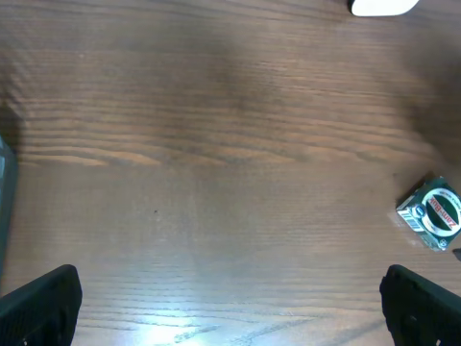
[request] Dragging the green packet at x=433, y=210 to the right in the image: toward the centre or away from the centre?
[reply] Away from the centre.
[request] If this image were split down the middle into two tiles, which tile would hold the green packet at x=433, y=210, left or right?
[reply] Right.
